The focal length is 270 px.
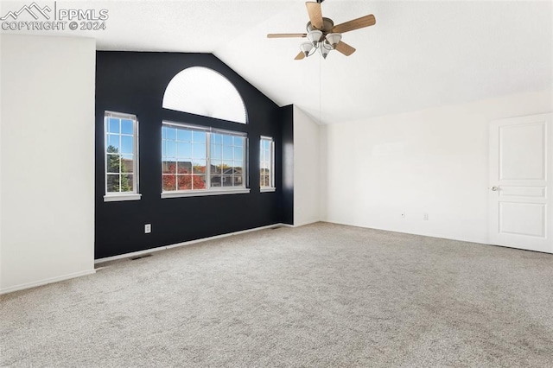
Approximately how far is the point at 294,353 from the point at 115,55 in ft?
13.1

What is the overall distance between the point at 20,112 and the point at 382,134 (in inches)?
213

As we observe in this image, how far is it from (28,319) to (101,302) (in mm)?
470

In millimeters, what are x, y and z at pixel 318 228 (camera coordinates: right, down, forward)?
(866, 920, 5566)

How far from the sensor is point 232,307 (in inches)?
87.6

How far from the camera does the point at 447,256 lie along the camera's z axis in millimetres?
3621

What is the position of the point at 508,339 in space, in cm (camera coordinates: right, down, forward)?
(154, 103, 178)

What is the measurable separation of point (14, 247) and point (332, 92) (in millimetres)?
4864

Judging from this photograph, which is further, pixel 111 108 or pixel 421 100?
pixel 421 100

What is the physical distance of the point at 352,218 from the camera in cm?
589

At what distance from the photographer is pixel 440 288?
261 centimetres

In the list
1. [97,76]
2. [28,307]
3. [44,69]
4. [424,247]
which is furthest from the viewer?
[424,247]

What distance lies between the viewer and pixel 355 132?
581 centimetres

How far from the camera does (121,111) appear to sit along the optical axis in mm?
3596

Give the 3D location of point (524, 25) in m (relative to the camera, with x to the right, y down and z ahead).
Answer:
(2.71, -1.73, 2.93)

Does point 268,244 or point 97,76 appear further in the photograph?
point 268,244

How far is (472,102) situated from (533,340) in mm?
3837

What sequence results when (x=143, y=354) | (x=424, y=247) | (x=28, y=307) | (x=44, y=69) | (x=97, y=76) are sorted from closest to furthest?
(x=143, y=354) < (x=28, y=307) < (x=44, y=69) < (x=97, y=76) < (x=424, y=247)

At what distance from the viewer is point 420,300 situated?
7.72ft

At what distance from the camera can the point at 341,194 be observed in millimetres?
6066

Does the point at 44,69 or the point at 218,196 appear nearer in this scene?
the point at 44,69

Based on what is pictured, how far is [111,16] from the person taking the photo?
275cm

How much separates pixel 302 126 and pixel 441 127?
264 centimetres
